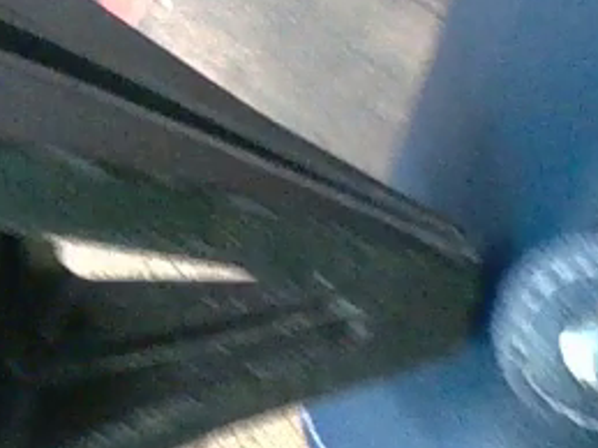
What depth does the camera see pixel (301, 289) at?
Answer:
Maybe 10.7 cm.
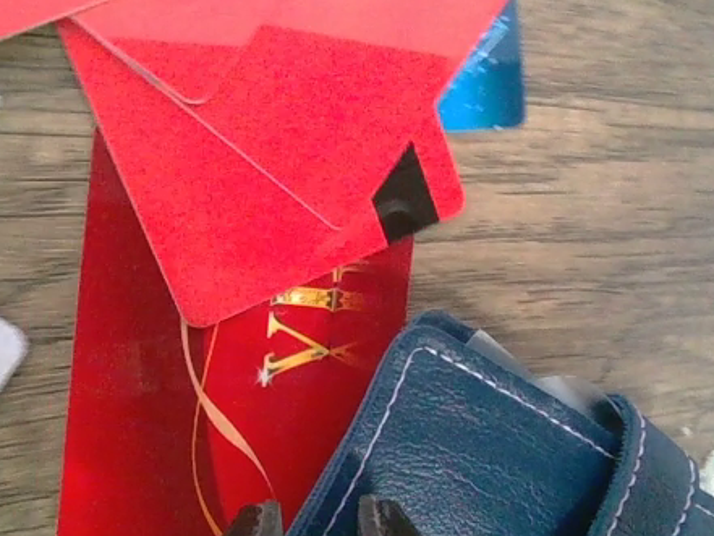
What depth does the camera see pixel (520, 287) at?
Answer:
Maybe 12.1 cm.
